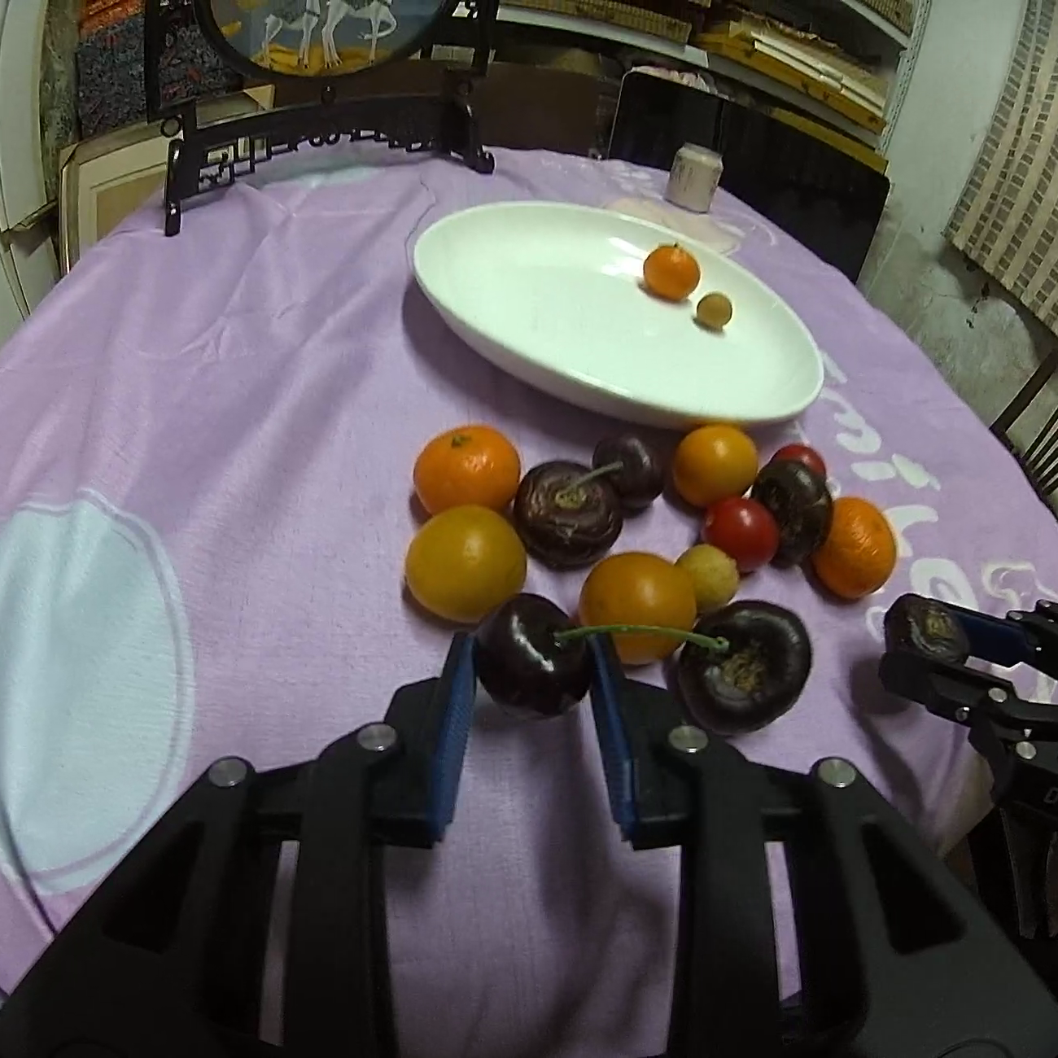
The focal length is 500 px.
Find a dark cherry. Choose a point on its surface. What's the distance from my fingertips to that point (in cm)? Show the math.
Where the fingertips would meet: pixel (529, 647), depth ≈ 13.1 cm
Dark cherry: pixel (531, 668), depth ≈ 10.9 cm
Ahead = object depth − fingertip depth = 10.9 − 13.1 = -2.2 cm
Right of the fingertips ≈ 0.0 cm
Down from the fingertips ≈ -0.1 cm
Total distance = √(ahead² + right² + down²) = √((-2.2)² + 0.0² + (-0.1)²) = 2.2 cm
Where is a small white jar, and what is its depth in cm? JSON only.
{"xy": [695, 176], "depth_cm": 51.1}
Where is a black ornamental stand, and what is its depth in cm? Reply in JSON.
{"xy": [327, 139], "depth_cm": 42.3}
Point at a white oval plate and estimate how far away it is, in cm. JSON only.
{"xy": [531, 326], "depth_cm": 26.4}
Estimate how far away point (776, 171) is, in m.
1.052
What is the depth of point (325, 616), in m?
0.150
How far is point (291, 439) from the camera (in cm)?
18.5
